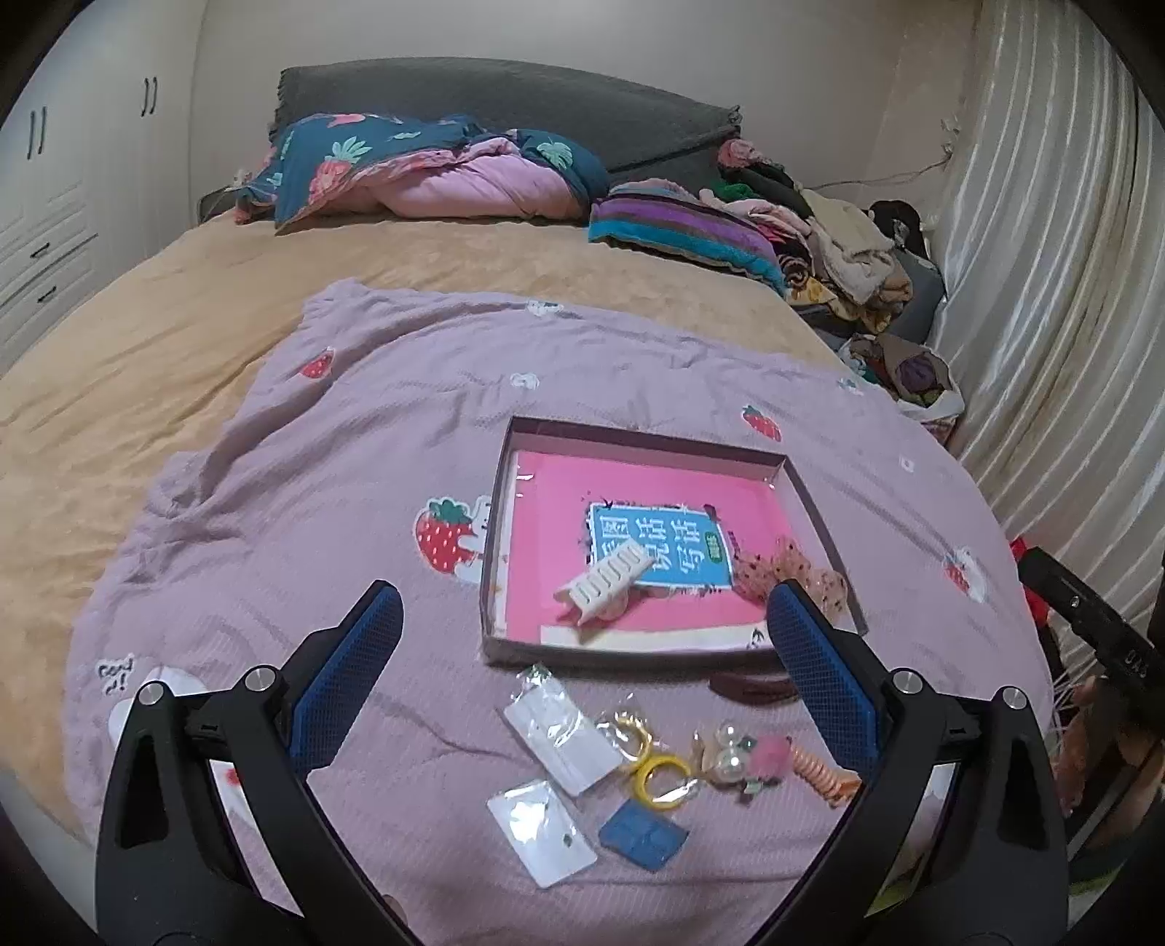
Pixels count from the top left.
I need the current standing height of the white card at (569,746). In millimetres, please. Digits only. 17
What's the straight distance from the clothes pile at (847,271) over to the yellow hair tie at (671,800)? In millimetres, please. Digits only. 1867
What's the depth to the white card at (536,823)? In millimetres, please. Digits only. 194
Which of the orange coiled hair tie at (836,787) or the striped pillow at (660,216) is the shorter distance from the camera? orange coiled hair tie
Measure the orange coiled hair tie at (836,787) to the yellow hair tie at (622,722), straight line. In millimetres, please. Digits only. 174
